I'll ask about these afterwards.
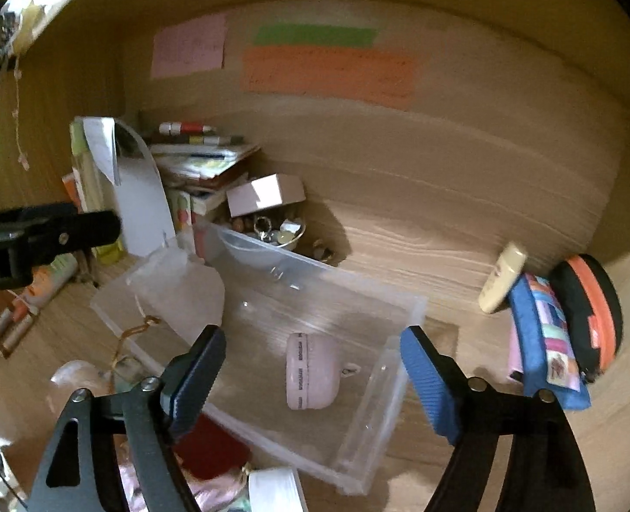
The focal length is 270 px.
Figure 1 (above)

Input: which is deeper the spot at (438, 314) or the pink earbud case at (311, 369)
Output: the spot at (438, 314)
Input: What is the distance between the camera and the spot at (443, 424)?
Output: approximately 63 millimetres
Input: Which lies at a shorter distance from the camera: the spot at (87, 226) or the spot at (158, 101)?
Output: the spot at (87, 226)
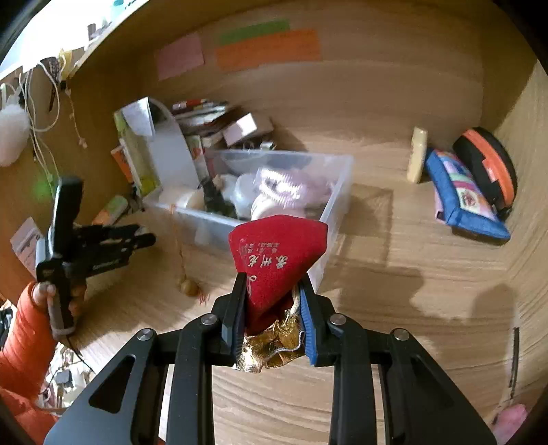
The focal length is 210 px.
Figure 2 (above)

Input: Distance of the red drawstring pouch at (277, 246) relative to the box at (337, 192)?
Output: approximately 116 millimetres
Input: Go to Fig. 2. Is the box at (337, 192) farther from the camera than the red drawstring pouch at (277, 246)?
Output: yes
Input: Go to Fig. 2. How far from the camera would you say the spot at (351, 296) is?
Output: approximately 193 millimetres
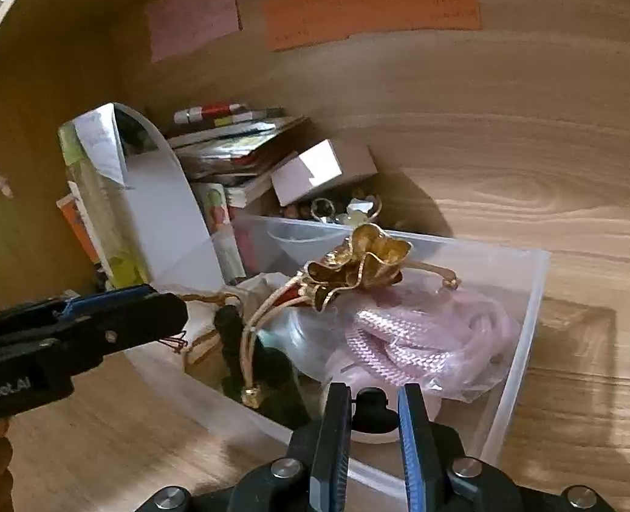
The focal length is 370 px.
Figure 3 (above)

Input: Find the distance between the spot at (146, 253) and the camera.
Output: approximately 407 millimetres
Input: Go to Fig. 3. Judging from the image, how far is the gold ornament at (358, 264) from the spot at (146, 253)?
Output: approximately 331 millimetres
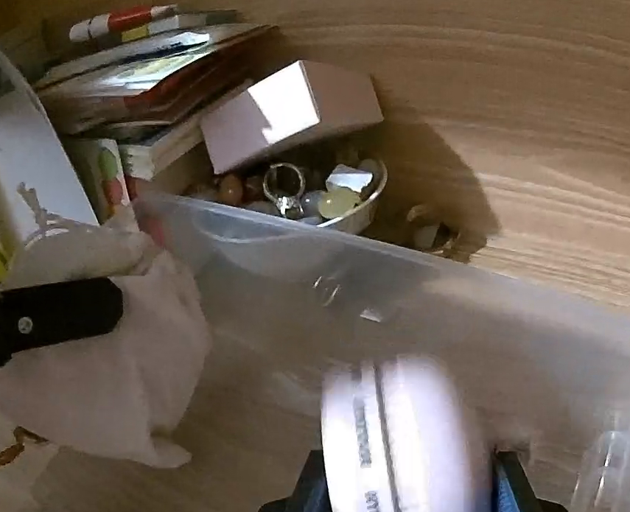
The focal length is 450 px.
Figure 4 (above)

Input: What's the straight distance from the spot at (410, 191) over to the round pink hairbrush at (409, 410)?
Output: approximately 204 millimetres
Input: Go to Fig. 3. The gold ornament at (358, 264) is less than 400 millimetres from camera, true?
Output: yes
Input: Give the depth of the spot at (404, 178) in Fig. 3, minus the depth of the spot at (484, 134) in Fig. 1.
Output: 124 millimetres
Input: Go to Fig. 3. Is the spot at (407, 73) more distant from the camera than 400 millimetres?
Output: no
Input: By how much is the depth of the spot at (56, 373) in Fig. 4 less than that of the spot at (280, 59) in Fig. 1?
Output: 120 millimetres
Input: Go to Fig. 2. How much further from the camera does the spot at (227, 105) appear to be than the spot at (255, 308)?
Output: approximately 262 millimetres
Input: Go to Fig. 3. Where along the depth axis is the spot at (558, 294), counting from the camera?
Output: approximately 264 millimetres
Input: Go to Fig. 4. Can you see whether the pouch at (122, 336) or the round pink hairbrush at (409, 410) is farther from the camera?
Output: the pouch
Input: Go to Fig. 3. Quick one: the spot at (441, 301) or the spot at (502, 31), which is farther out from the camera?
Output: the spot at (502, 31)
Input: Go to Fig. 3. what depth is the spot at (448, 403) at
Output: approximately 204 millimetres
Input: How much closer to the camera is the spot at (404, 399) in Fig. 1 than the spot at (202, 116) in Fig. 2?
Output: 122 millimetres
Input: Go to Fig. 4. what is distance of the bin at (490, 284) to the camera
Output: approximately 135 millimetres
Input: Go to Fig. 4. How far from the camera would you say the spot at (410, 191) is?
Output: approximately 280 millimetres
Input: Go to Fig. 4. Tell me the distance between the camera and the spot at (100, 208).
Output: approximately 244 millimetres
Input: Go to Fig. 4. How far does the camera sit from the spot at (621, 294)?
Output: approximately 220 millimetres
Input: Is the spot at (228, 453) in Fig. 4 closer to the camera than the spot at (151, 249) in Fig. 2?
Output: yes
